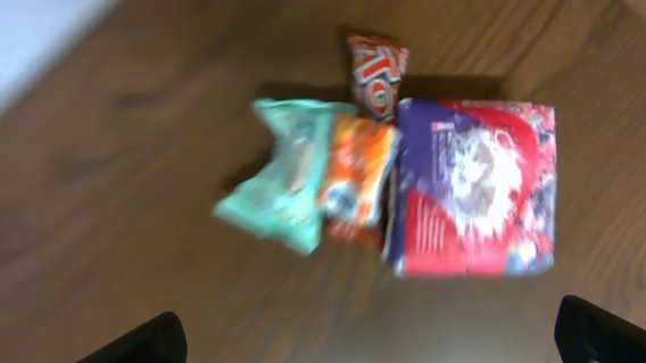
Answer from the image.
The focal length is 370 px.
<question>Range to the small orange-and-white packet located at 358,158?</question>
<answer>259 mm</answer>
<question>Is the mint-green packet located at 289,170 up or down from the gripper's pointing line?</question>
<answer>down</answer>
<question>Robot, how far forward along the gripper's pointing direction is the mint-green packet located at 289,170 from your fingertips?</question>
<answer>197 mm</answer>
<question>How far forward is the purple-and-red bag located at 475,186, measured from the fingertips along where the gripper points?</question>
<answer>174 mm</answer>
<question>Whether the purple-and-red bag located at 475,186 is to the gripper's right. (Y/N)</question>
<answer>Y</answer>
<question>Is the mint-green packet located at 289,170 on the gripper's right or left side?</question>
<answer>left</answer>
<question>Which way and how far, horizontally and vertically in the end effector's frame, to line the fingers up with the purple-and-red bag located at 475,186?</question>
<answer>right 81 mm, down 28 mm</answer>
